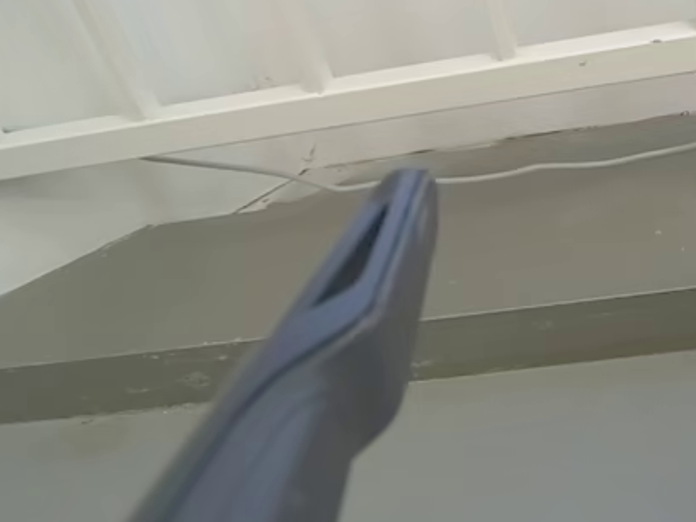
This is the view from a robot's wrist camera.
Could you check which is nearer to the camera, the spot at (285, 414) or the spot at (657, 485)?
Answer:
The spot at (285, 414).
How far from the camera would you say the spot at (60, 335) is (centimetres)?
Answer:
101.4 centimeters.
Let me know the depth of the spot at (111, 322). In centimetres, please.
Answer:
100.8 centimeters.
Guess how far the spot at (496, 126) is from the lens. In centimetres, please.
Answer:
107.9 centimeters.
Say which is more distant from the camera: the spot at (279, 378) or the spot at (593, 354).
Answer:
The spot at (593, 354).
